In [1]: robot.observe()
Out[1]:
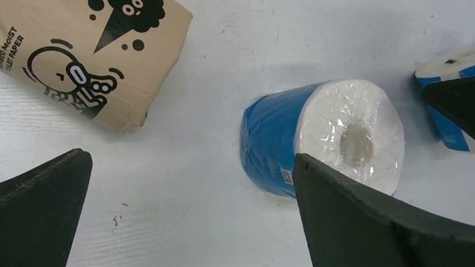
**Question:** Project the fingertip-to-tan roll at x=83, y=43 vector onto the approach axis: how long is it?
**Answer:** approx. 9.1 centimetres

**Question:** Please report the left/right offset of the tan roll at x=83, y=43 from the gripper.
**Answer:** left by 6.9 centimetres

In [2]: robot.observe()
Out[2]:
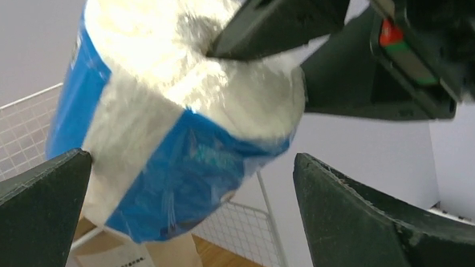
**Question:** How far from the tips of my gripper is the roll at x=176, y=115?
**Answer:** approx. 3.5 centimetres

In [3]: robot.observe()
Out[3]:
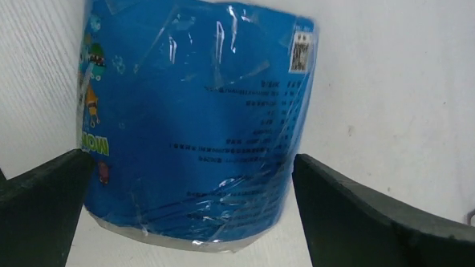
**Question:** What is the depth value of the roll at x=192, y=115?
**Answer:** approx. 12.6 centimetres

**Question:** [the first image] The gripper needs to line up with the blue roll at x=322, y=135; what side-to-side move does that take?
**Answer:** right by 9.6 centimetres

